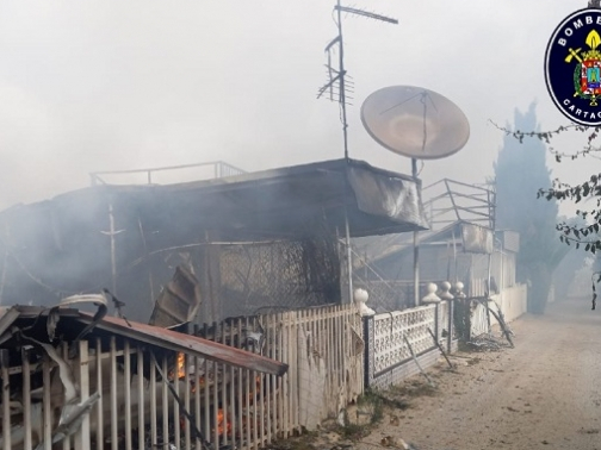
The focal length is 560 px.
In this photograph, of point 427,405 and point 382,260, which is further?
point 382,260

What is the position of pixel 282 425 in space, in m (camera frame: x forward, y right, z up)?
(6.45, -0.22, -2.32)

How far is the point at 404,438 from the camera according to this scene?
271 inches

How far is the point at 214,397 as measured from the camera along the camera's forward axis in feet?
17.7

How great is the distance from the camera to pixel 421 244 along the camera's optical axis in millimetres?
20786

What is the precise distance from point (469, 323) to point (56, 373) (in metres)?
13.1

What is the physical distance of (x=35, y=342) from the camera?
3619mm

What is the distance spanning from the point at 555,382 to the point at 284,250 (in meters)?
5.59

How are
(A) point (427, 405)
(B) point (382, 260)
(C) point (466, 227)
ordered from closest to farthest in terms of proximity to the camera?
(A) point (427, 405)
(C) point (466, 227)
(B) point (382, 260)

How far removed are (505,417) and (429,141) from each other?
617cm

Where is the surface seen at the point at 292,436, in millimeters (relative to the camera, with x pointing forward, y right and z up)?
(6659, -97, -2524)

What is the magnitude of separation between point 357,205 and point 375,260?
1307 centimetres

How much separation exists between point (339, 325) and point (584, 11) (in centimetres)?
484

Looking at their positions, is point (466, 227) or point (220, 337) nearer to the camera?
point (220, 337)

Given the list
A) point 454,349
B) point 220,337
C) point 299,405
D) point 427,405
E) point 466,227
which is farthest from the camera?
point 466,227

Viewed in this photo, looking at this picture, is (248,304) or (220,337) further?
(248,304)

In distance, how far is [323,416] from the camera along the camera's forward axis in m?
7.31

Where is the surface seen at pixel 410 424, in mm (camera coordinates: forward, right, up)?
(7572, 1467, -2671)

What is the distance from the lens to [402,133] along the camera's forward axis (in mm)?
12056

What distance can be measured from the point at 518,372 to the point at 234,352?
9127 mm

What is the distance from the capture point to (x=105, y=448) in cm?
434

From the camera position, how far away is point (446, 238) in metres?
20.0

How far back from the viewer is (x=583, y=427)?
24.6 ft
